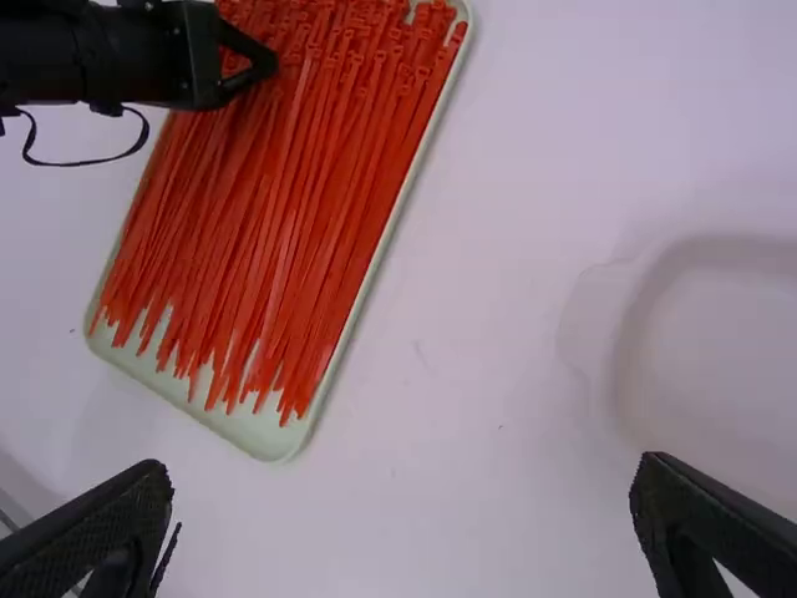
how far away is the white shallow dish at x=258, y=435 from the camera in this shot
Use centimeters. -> Roughly 37.0cm.
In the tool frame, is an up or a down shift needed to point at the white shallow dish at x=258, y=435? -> To aim directly at the white shallow dish at x=258, y=435, the end effector must shift, in its own frame, down.
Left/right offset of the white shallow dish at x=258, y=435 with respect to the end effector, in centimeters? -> 10.9cm to the left to line up with the white shallow dish at x=258, y=435.
